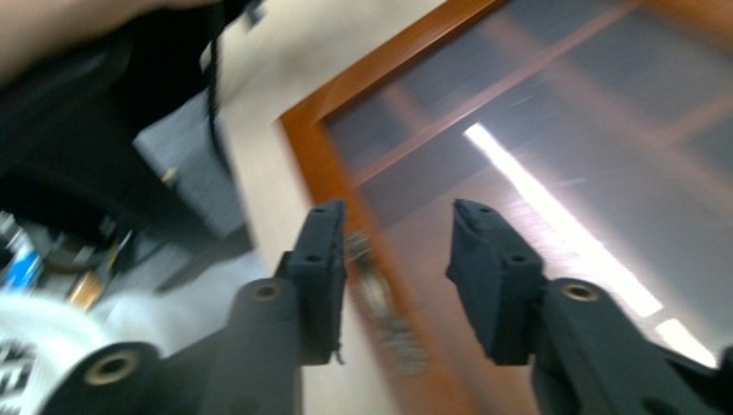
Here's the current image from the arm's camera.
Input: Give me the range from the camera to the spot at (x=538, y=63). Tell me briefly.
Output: The distance between the lens and the spot at (x=538, y=63) is 23.9 centimetres.
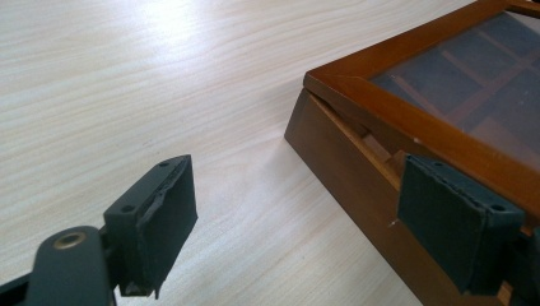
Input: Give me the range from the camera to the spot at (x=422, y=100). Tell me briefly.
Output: The distance between the lens and the spot at (x=422, y=100) is 17.6 centimetres.
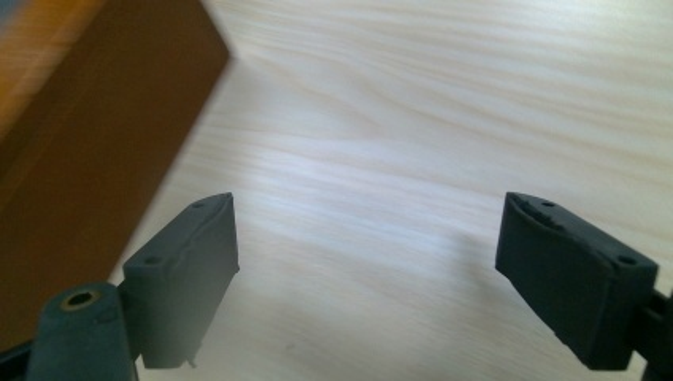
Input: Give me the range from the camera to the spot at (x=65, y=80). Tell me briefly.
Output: The distance between the lens and the spot at (x=65, y=80) is 9.5 centimetres.
